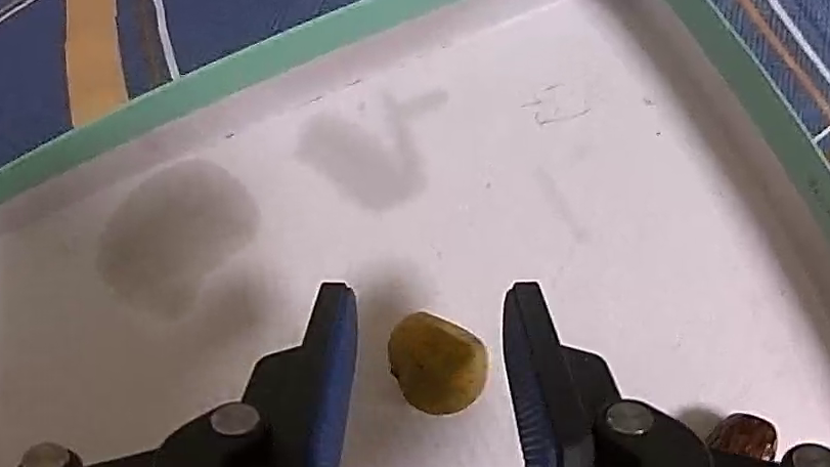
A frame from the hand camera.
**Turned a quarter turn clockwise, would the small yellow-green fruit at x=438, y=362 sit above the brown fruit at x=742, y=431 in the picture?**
yes

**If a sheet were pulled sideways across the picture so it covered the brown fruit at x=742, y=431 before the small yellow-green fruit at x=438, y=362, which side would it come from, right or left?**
right

